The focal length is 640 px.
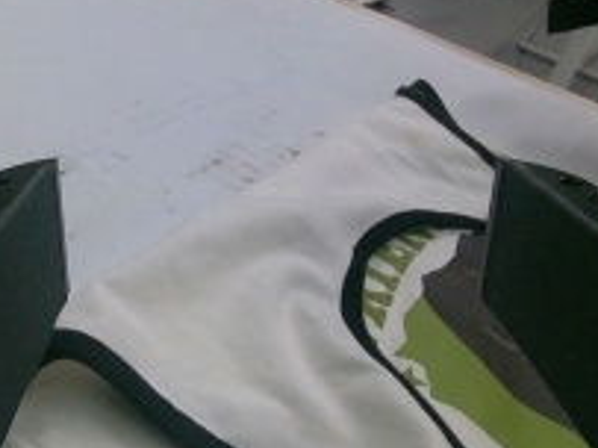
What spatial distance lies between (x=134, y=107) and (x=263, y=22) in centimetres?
21.5

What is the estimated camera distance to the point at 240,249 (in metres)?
0.252

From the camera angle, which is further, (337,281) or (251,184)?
(251,184)

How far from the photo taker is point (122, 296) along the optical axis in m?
0.211

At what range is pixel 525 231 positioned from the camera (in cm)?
10.0

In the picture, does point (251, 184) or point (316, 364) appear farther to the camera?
point (251, 184)

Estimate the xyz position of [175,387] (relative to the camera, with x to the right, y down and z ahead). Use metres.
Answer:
(-0.037, 0.048, 0.189)

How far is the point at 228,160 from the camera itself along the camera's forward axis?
0.309m

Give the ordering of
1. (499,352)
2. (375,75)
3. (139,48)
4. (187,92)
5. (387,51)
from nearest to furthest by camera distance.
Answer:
(499,352) → (187,92) → (139,48) → (375,75) → (387,51)

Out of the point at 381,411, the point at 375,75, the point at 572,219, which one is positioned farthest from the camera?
the point at 375,75

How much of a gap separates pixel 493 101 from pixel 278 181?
0.269 m

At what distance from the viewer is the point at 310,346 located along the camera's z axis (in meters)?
0.222

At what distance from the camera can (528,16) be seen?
370.6 centimetres

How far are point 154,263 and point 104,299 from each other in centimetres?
2.7

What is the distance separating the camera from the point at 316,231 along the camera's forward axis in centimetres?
27.7

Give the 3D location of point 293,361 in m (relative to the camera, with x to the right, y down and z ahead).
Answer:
(-0.003, 0.045, 0.213)

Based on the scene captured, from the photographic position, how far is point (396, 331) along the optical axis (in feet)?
0.790

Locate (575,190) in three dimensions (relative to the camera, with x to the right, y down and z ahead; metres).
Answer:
(0.040, -0.005, 0.099)

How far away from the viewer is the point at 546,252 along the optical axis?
0.313ft

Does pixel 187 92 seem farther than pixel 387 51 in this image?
No

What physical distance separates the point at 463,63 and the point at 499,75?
1.23 inches

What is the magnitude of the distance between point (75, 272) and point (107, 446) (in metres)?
0.069

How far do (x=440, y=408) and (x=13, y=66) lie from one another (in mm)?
266
